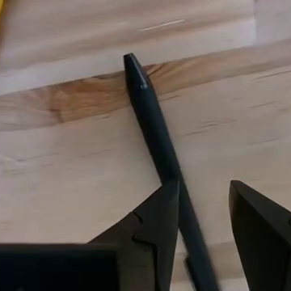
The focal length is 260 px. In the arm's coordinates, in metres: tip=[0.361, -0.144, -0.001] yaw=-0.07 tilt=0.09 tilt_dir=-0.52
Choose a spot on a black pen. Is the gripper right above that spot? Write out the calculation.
Black pen: at (151, 106)
Going straight down, the gripper lands at: (204, 181)
Offset right in the image ≈ -0.022 m
Offset up in the image ≈ 0.036 m
Image right, in the arm's axes = (cos(yaw), sin(yaw)) = (cos(-0.07), sin(-0.07)) = (0.998, -0.070)
Image up, in the arm's axes = (-sin(yaw), cos(yaw)) = (0.070, 0.998)
Move = offset right × image right + offset up × image up = -0.022 × (0.998, -0.070) + 0.036 × (0.070, 0.998) = (-0.019, 0.037) m
Target = tip + move = (0.361, -0.144) + (-0.019, 0.037) = (0.342, -0.107) m
Distance to move = √((-0.019)² + 0.037²) = 0.042 m
Lined up (within 0.02 m)? 0.042 ≥ 0.02, so no
